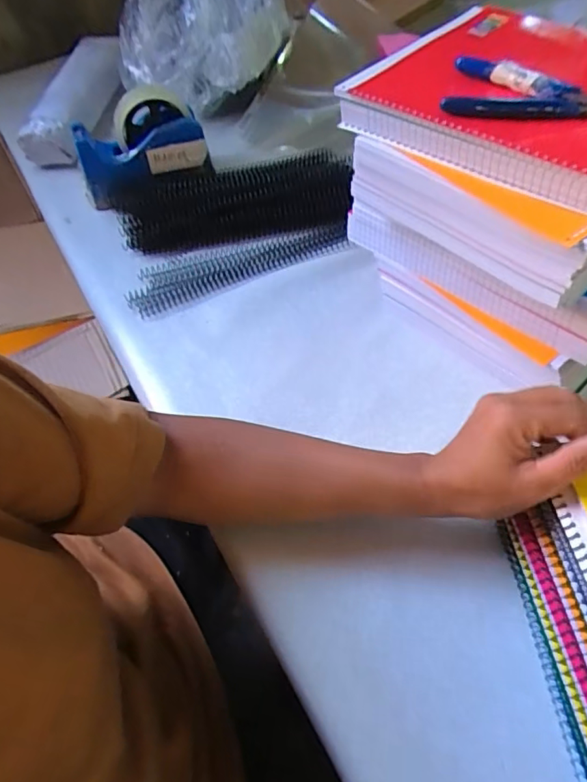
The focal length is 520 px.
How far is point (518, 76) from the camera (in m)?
0.374
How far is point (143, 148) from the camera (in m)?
0.594
